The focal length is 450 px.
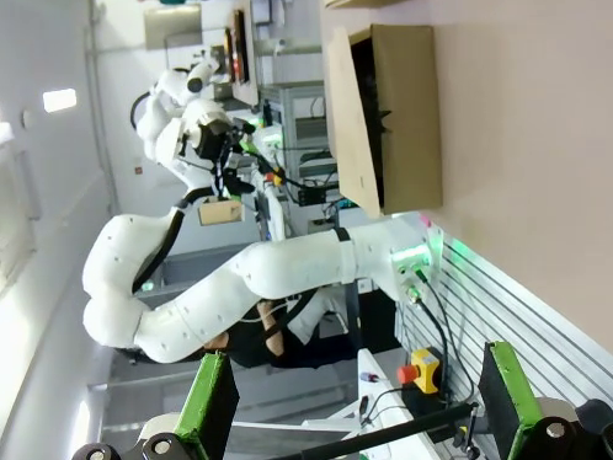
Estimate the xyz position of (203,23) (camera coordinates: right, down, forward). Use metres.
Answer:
(-1.330, -2.625, 5.236)

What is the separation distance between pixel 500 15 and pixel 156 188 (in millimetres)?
5913

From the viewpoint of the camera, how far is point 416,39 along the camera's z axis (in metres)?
0.519

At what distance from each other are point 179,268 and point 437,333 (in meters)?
4.483

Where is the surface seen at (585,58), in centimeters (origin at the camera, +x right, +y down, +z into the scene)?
(22.4, -14.2, 29.8)

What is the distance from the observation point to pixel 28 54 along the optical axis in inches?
122.10

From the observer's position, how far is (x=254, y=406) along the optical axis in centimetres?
338.7

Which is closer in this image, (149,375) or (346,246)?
(346,246)

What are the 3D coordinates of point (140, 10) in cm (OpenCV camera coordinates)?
(-214.2, -281.1, 503.2)

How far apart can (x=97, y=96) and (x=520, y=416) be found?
613.1cm

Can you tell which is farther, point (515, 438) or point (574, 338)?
point (574, 338)

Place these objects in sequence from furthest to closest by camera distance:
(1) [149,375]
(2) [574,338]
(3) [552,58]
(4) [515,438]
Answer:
1. (1) [149,375]
2. (2) [574,338]
3. (3) [552,58]
4. (4) [515,438]

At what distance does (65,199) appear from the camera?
3.861m

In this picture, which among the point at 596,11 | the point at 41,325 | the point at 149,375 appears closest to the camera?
the point at 596,11

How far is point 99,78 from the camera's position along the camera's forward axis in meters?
5.190

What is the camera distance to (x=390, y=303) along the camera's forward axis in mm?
2354

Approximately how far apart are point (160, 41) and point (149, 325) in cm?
533.6

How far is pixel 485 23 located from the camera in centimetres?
41.5

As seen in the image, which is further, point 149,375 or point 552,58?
point 149,375

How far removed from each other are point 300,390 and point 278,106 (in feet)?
7.599

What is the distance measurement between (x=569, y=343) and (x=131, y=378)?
4193 mm

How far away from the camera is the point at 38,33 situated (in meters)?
3.320

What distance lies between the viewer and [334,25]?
88.5cm
